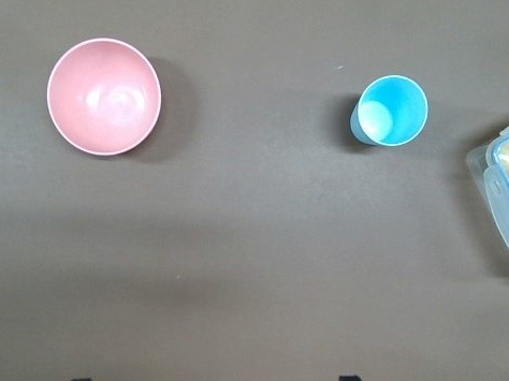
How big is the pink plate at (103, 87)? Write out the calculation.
Actual span ≈ 13.8 cm
Opposite edges: (104, 39), (104, 155)
Apparent span = 155 − 39 = 116 px
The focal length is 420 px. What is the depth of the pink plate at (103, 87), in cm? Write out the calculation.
Depth = focal length × actual span ÷ apparent span = 420 × 13.8 ÷ 116 = 50.0 cm
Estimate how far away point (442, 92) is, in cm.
53.4
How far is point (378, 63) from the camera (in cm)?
53.3
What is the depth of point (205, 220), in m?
0.556
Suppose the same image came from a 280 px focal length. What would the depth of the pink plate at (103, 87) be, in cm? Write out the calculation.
Depth = focal length × actual span ÷ apparent span = 280 × 13.8 ÷ 116 = 33.3 cm
